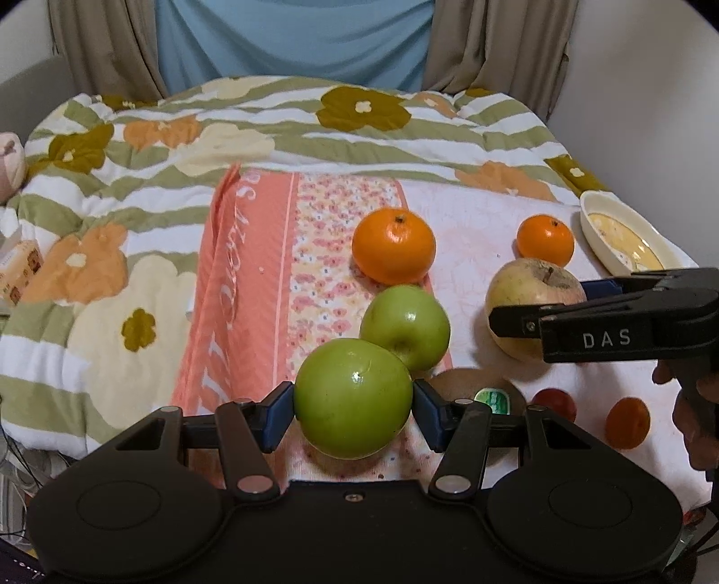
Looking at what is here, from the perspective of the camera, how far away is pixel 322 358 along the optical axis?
138 millimetres

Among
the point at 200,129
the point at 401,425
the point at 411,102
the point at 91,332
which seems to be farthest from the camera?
the point at 411,102

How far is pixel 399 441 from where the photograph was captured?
0.601 feet

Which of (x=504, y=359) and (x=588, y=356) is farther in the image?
(x=504, y=359)

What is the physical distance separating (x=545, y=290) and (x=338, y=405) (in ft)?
0.46

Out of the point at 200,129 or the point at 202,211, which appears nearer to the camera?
the point at 202,211

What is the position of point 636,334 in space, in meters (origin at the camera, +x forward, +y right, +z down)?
(0.095, 0.108, 0.008)

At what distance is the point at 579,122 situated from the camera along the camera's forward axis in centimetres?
102.2

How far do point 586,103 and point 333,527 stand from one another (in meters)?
1.60

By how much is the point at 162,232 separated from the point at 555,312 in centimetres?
63.9

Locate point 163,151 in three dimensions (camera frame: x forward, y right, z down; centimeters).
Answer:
(67.1, -47.8, -40.4)

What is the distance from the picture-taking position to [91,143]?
1.954 feet

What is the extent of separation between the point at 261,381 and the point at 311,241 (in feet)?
0.42

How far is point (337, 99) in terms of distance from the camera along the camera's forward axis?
0.85 metres

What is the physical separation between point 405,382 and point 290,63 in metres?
1.49

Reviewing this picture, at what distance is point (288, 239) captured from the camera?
274 millimetres

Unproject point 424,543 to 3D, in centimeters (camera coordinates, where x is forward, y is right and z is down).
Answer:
(4.6, 1.2, 3.9)

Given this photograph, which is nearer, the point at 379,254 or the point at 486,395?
the point at 486,395

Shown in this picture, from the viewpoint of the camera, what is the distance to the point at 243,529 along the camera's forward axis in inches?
1.92

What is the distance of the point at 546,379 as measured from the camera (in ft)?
0.71

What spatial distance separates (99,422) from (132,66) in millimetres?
1317

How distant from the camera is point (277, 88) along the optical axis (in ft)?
2.88

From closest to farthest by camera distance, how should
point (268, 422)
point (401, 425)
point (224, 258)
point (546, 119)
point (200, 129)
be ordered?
1. point (268, 422)
2. point (401, 425)
3. point (224, 258)
4. point (200, 129)
5. point (546, 119)
